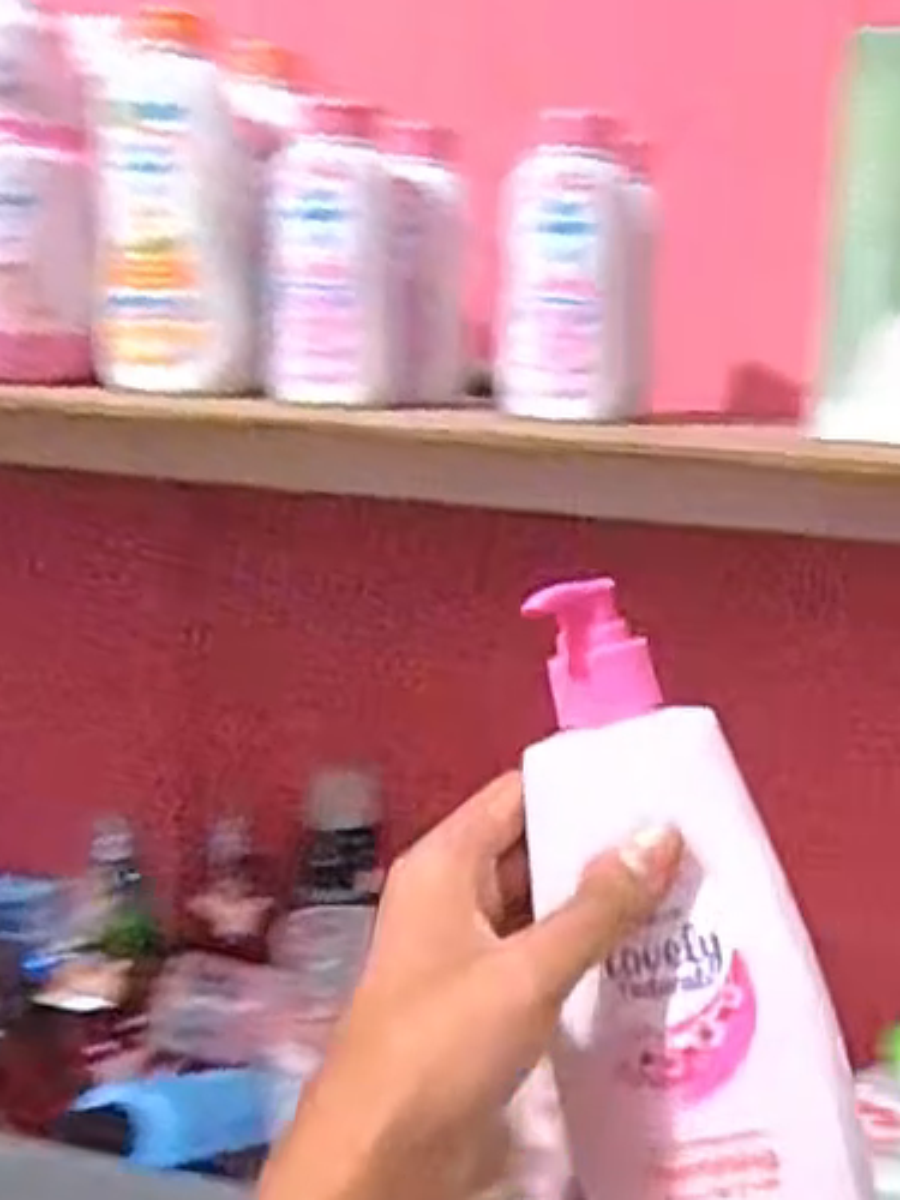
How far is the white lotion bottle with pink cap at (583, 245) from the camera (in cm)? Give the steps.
Edge pixels: (581, 110), (567, 421)
Physical span ≈ 13.0 cm
Apparent span = √((581 - 567)² + (421 - 110)²) = 311 px
Focal length ≈ 1370 px
Distance = focal length · physical span / apparent span = 1370 · 13.0 / 311 = 57.3 cm
